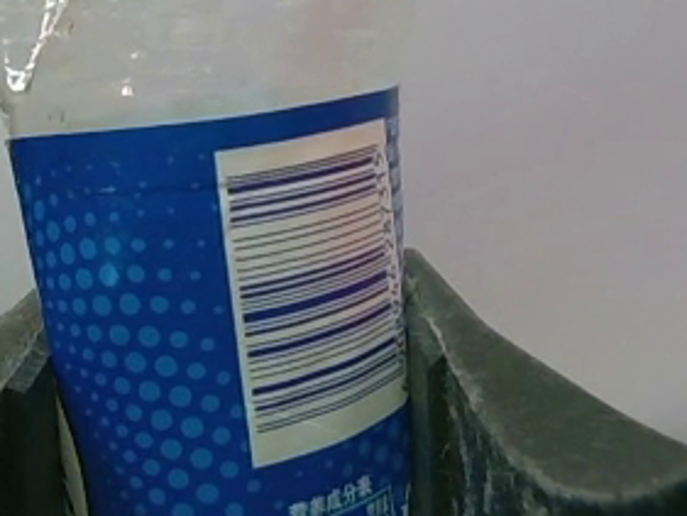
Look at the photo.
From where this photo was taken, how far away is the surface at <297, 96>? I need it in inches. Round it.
4 inches

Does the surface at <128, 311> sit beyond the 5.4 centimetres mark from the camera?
yes

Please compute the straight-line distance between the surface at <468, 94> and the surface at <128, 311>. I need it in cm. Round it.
75 centimetres

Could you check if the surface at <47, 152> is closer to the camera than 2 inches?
no

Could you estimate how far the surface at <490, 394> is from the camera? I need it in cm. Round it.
9 centimetres

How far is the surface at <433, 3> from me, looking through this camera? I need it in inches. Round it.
31 inches

